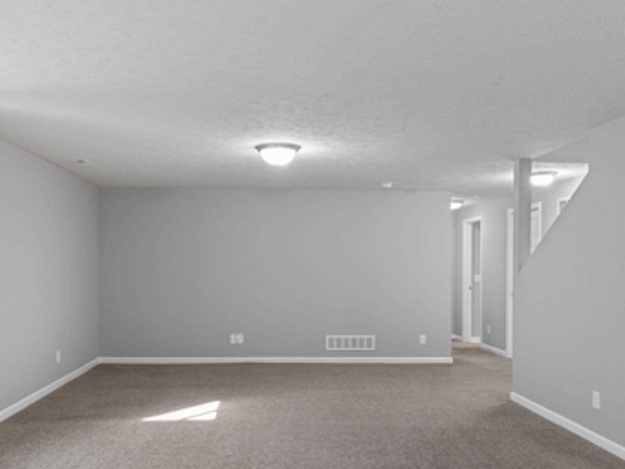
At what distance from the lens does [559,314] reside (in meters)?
4.87

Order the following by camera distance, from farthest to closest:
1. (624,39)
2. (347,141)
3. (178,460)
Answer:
1. (347,141)
2. (178,460)
3. (624,39)

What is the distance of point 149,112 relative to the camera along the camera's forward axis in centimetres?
390

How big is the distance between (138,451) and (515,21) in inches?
135

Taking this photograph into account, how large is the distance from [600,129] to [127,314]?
5768 mm

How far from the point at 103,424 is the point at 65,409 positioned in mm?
677

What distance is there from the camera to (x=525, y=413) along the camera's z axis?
5.16m

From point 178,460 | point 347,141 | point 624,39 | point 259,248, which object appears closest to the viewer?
point 624,39

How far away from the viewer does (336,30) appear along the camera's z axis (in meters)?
2.62

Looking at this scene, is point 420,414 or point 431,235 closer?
point 420,414

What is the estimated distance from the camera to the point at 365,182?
7.18 metres

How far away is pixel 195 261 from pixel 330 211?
77.5 inches

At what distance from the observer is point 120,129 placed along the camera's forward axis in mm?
4324

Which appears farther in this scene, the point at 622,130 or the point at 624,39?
the point at 622,130

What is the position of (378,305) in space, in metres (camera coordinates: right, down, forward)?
(0.88, 0.98, 7.77)

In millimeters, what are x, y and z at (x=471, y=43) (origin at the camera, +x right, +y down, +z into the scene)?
(741, -899, 2809)

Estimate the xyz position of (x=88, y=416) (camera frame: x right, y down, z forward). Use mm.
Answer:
(-1945, 1583, 4626)

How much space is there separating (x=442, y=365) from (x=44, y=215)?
5.30 metres

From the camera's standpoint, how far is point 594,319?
4382mm

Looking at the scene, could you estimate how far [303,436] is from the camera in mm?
4208

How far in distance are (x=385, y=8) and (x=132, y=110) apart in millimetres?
2106

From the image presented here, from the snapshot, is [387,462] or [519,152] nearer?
[387,462]

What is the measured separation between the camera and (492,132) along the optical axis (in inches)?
185
